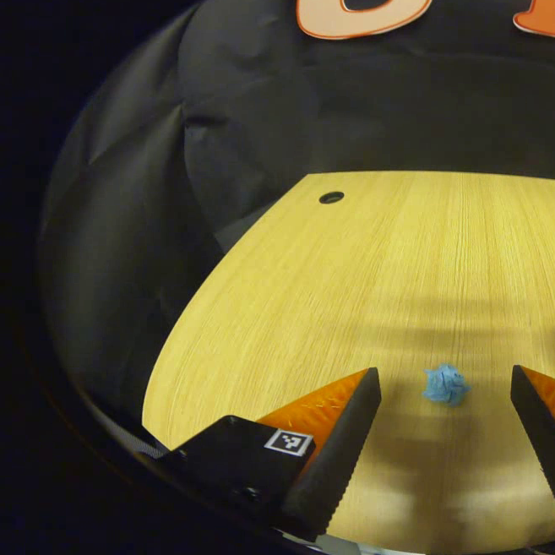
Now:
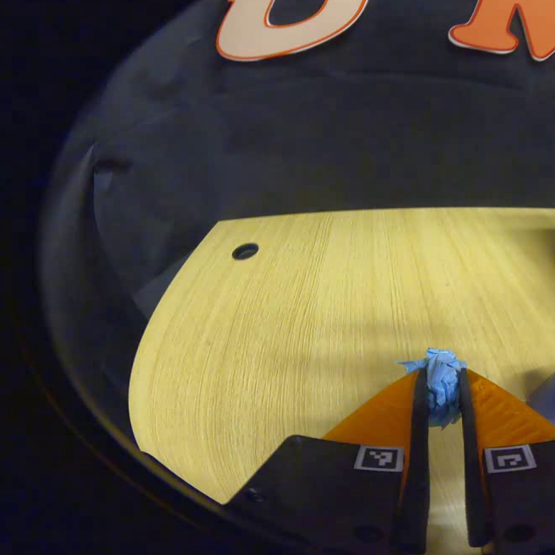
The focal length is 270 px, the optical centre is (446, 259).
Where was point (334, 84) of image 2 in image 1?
[416, 61]
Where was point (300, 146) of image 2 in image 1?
[386, 113]
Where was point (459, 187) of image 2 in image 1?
[533, 159]
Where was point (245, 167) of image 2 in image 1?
[334, 129]
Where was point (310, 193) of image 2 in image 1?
[394, 155]
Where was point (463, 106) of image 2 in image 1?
[535, 83]
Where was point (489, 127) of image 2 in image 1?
out of view
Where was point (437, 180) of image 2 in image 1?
[512, 150]
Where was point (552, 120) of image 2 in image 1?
out of view
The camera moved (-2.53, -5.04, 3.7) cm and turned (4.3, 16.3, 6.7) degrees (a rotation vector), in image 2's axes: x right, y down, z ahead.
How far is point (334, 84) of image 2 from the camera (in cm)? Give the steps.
Match in image 1: (416, 61)
Lens distortion: too large to triangulate
Depth by eye ≈ 33.7 cm
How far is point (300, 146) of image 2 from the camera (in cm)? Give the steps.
Match in image 1: (386, 113)
Lens distortion: too large to triangulate
Depth by eye ≈ 39.8 cm
